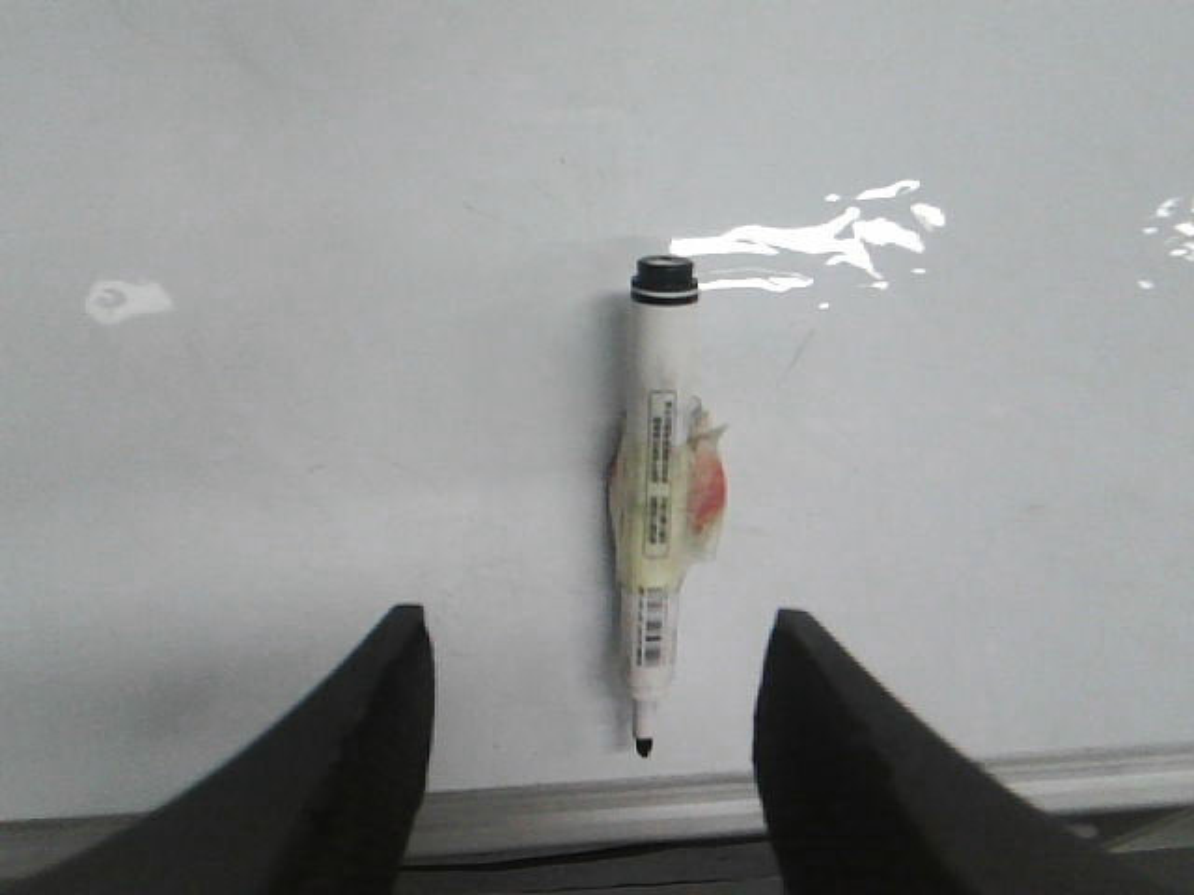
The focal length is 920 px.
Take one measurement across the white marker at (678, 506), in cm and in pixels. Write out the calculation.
Physical size ≈ 3.0 cm
Endpoints: (610, 506), (721, 506)
Size in the image = 721 - 610 = 111 px
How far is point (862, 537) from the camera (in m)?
0.252
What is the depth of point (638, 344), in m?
0.208
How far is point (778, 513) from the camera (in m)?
0.249
